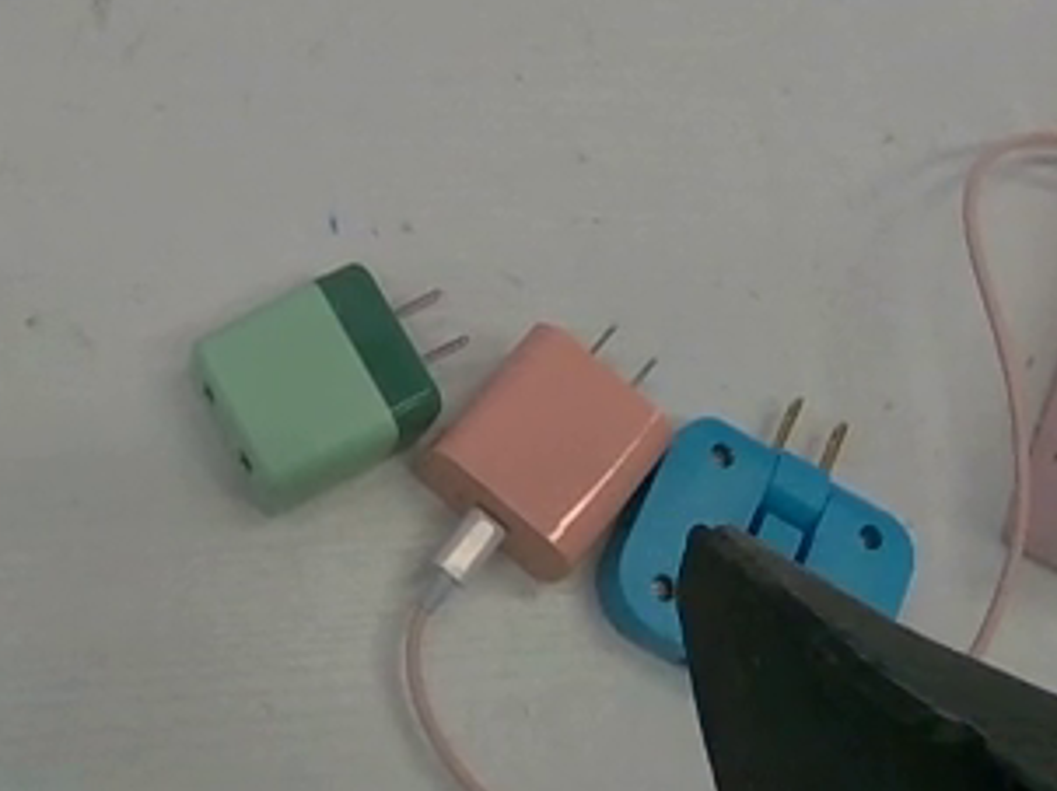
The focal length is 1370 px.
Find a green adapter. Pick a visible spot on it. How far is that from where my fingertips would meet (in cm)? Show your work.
Where the fingertips would meet: at (283, 552), depth ≈ 14.8 cm
Green adapter: at (313, 390), depth ≈ 30.0 cm
Forward = object depth - fingertip depth = 30.0 - 14.8 = 15.2 cm
Right of the fingertips ≈ -0.2 cm
Down from the fingertips ≈ -1.0 cm
Straight-line distance = √(forward² + right² + down²) = √(15.2² + (-0.2)² + (-1.0)²) = 15.2 cm
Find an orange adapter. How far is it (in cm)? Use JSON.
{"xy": [544, 453], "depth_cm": 30.2}
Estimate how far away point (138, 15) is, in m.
0.35
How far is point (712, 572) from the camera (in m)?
0.14
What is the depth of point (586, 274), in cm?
34.8
